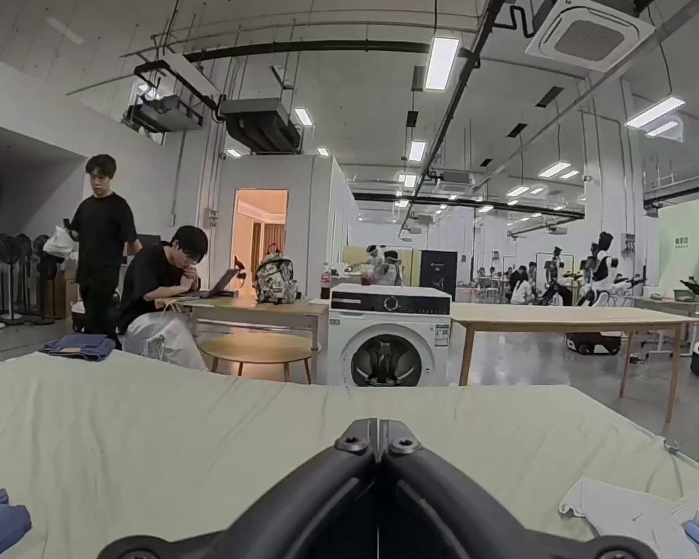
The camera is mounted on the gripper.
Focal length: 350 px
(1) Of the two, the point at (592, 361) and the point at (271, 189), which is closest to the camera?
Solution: the point at (592, 361)
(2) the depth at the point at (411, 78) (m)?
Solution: 6.84 m
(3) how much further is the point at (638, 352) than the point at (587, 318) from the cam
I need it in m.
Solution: 1.58 m
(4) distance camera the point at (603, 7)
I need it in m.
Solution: 1.76 m
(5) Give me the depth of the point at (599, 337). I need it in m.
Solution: 3.46 m
